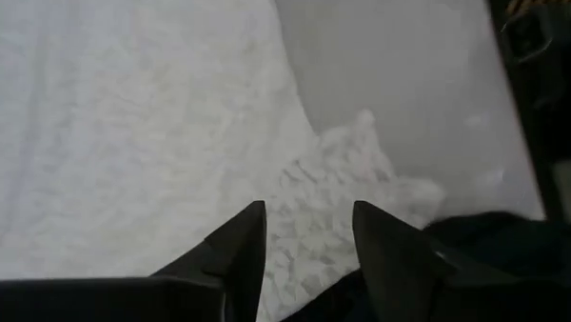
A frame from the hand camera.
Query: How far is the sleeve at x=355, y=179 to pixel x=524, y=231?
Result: 16.7 cm or so.
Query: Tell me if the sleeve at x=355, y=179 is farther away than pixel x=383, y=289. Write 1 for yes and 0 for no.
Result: 1
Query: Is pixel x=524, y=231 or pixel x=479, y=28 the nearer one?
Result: Pretty sure it's pixel x=524, y=231.
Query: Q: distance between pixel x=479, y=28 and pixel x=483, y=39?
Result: About 1.4 cm apart.
